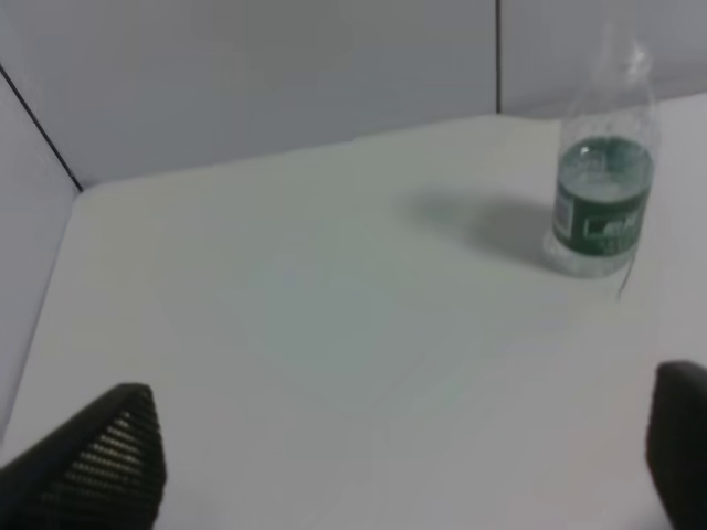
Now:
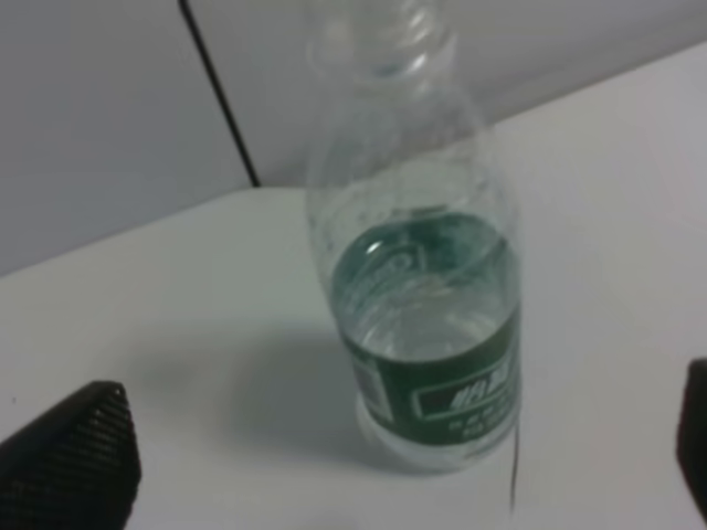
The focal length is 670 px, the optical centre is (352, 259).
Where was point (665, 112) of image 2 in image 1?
out of view
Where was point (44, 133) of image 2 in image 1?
[396, 93]
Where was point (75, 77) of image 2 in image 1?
[423, 63]
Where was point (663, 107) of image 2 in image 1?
out of view
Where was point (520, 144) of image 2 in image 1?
[698, 143]
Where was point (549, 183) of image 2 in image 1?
out of view
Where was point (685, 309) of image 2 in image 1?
out of view
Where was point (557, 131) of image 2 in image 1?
out of view
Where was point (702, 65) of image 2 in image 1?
out of view
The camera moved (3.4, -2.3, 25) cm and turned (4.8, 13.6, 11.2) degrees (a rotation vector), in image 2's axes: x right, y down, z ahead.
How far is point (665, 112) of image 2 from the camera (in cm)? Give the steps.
Same point in image 1: out of view, so can't triangulate
Estimated depth ≈ 39.4 cm
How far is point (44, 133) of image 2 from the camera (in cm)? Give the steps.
Same point in image 1: (396, 93)
Lens distortion: small
Corrected for the turn = (396, 93) rotated by (-4.8, -13.6, -11.2) degrees = (209, 159)
Parallax in x = 209 − 44 = 165 px
Pixels from centre = 209 − 352 = -143 px
Depth = (focal length × move right − pixels from centre × move ahead) / parallax = (670 × 3.4 − (-143) × 25) / 165 = (2278 − (-3575)) / 165 = 5853 / 165 = 35.5 cm
